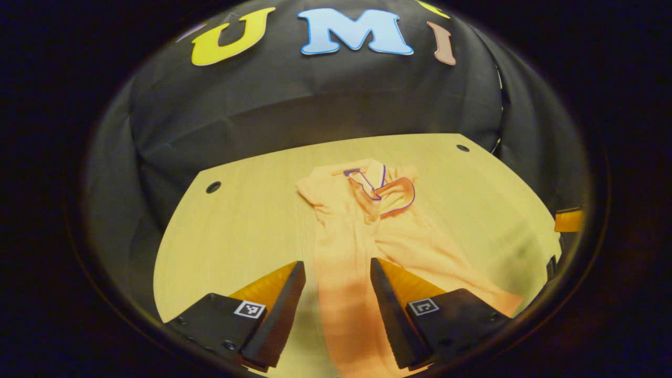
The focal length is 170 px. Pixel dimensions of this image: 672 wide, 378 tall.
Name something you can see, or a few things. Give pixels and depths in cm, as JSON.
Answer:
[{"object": "black cloth wall", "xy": [294, 105], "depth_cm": 49.5}, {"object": "pale wooden desk", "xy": [236, 231], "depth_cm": 29.8}]

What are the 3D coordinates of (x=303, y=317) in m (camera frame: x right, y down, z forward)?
(-0.044, 0.191, 0.162)

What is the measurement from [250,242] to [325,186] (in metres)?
0.21

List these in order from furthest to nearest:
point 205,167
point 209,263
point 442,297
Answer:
point 205,167, point 209,263, point 442,297

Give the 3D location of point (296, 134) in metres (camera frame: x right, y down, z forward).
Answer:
(-0.146, -0.242, 0.575)

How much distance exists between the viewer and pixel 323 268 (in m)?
0.22

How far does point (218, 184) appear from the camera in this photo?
45.0 cm

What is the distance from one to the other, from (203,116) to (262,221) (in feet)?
1.78

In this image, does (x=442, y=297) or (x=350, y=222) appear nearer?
(x=442, y=297)

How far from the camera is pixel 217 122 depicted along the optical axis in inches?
18.13

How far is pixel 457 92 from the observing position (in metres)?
0.49

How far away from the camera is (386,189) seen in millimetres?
312

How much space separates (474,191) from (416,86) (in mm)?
500

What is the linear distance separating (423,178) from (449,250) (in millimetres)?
236

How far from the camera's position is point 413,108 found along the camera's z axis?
0.55 meters

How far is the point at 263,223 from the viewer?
314 mm

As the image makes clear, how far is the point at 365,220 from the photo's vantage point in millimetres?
276

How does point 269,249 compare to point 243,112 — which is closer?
point 269,249
